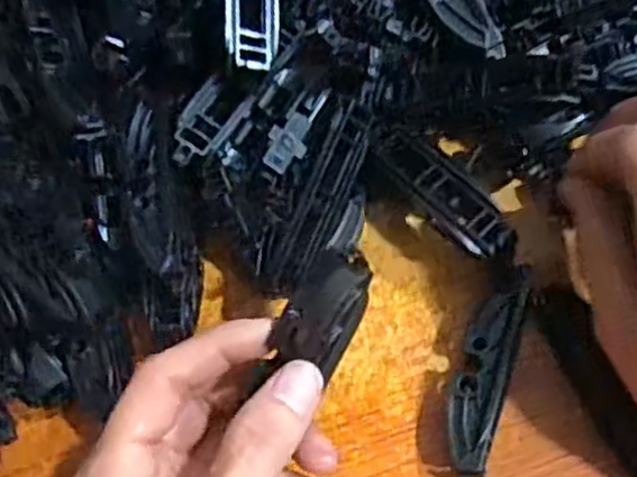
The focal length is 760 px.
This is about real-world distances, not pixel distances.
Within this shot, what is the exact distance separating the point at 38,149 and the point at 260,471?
0.174 meters

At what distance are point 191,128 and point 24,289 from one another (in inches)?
3.29

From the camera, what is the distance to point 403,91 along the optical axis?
0.306 metres

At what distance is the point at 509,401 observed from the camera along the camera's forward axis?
0.908 feet

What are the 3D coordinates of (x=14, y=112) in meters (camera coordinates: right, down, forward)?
(-0.117, -0.047, 0.326)

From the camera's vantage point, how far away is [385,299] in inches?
11.80

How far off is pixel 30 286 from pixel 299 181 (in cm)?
10.2

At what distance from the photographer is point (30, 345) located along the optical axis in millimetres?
294

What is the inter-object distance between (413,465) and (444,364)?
1.58 inches

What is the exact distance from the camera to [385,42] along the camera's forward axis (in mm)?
305

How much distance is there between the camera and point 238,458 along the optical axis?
8.16 inches

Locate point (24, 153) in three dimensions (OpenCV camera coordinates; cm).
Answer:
(-11.1, -3.1, 31.8)

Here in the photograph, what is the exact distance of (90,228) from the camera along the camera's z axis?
30.4cm

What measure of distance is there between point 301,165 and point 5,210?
0.110 meters

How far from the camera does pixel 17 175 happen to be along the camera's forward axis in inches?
12.26

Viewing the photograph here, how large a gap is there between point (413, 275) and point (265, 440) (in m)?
0.111

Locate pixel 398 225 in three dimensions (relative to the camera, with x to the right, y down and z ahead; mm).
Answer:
(33, -5, 313)

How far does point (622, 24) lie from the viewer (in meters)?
0.300
